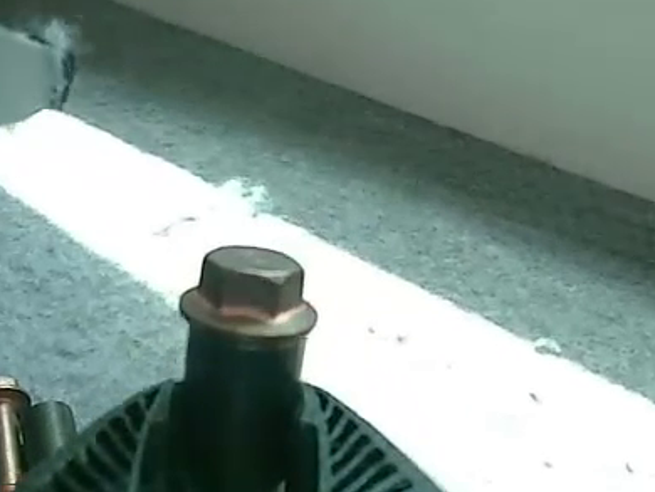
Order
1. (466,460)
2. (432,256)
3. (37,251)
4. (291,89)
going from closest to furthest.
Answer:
(466,460) < (37,251) < (432,256) < (291,89)

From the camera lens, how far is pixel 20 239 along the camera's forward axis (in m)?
0.36

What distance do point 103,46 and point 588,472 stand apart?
0.46 m

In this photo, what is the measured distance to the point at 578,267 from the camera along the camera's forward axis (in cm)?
39.5

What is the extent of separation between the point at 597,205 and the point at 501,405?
19.2 cm

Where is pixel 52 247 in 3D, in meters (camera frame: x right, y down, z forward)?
(-0.132, 0.001, 0.355)

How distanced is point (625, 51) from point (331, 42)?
20.3 centimetres

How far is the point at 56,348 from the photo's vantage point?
0.981 ft

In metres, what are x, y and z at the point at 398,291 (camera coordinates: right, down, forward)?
(0.034, 0.021, 0.360)

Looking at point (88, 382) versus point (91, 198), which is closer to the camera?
point (88, 382)

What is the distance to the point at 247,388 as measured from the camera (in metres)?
0.11

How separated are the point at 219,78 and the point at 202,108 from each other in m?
0.06

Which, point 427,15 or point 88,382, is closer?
point 88,382

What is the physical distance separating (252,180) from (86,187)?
3.63 inches

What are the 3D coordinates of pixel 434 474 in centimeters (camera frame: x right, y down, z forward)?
(3.8, 8.1, 27.1)

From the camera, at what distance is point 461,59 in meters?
0.50

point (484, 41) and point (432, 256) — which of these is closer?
point (432, 256)

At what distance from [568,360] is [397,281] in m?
0.08

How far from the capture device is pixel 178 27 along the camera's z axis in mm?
630

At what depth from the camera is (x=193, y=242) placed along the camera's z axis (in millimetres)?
372

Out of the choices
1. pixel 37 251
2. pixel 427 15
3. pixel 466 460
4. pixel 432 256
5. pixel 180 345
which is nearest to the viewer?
pixel 466 460

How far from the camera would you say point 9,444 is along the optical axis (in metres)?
0.25

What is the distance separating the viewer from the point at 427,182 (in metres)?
0.45
